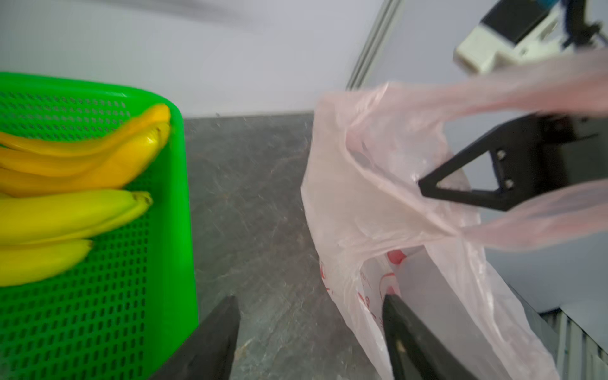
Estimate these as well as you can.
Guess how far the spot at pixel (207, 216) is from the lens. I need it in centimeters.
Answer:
32.3
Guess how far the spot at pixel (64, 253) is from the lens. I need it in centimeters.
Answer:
19.3
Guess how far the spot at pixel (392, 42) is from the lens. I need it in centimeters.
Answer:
60.1
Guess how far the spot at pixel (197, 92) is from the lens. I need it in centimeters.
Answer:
45.3
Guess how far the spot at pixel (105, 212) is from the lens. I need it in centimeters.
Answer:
19.3
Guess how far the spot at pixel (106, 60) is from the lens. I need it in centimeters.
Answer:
34.6
